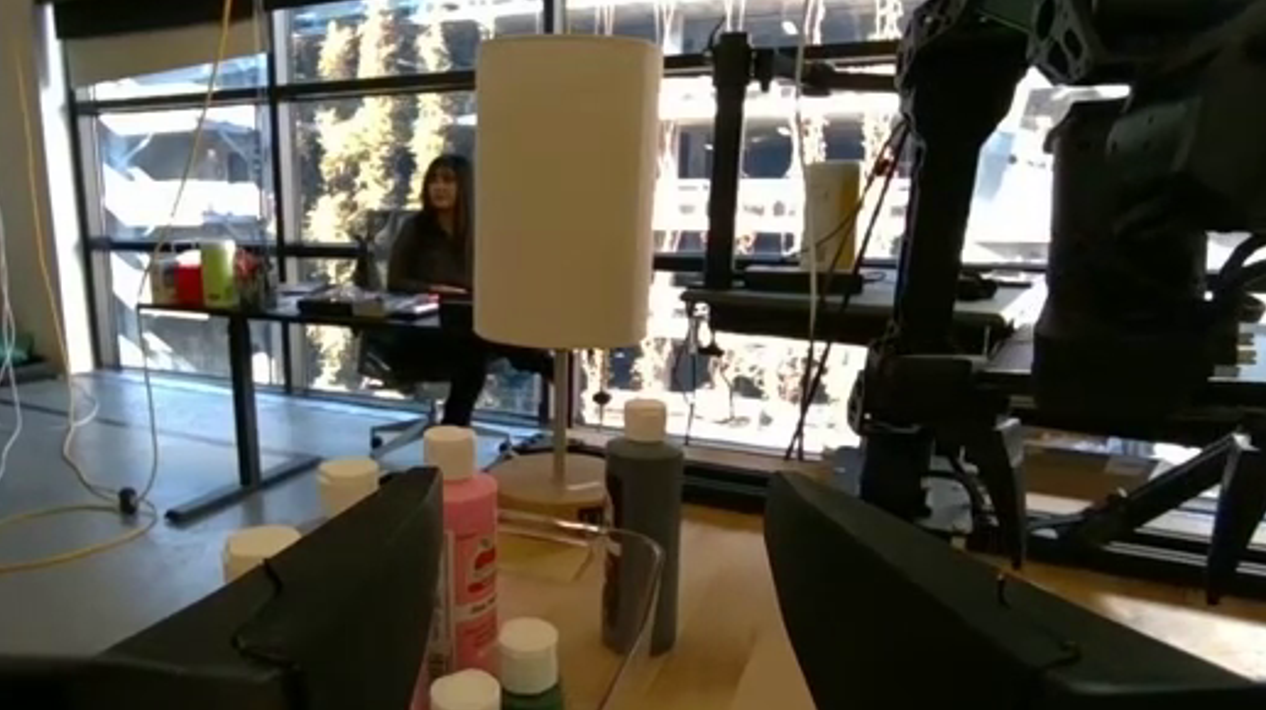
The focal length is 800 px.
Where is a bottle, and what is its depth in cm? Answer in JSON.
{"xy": [645, 468], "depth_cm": 48.4}
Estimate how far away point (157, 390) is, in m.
4.480
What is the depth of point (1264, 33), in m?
0.266
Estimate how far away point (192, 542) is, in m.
2.584
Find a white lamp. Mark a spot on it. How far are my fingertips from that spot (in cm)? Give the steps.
Where the fingertips would meet: at (602, 504), depth ≈ 11.0 cm
White lamp: at (566, 86), depth ≈ 60.7 cm
Ahead = object depth − fingertip depth = 60.7 − 11.0 = 49.7 cm
Right of the fingertips ≈ 1.9 cm
Down from the fingertips ≈ -23.3 cm
Total distance = √(ahead² + right² + down²) = √(49.7² + 1.9² + (-23.3)²) = 54.9 cm
